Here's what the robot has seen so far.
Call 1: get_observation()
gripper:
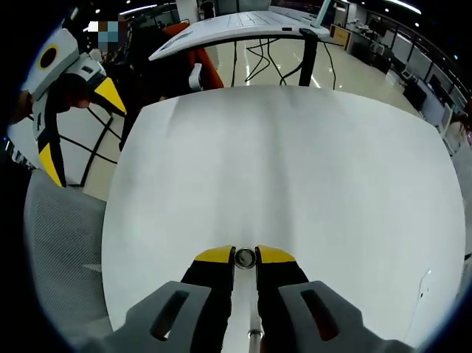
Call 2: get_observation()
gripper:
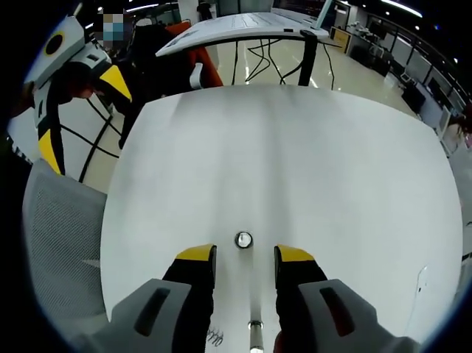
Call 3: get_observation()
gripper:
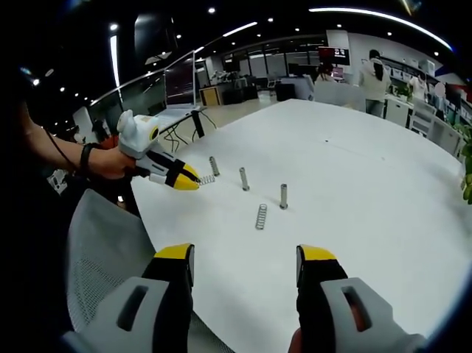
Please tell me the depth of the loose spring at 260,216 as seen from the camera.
~297 millimeters
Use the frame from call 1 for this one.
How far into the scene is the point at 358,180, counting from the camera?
~182 millimeters
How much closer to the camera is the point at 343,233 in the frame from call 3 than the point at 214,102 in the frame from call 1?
42 millimeters
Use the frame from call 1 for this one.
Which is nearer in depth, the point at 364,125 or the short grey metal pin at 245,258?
The short grey metal pin at 245,258
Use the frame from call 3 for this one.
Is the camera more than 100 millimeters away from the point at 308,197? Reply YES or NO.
YES
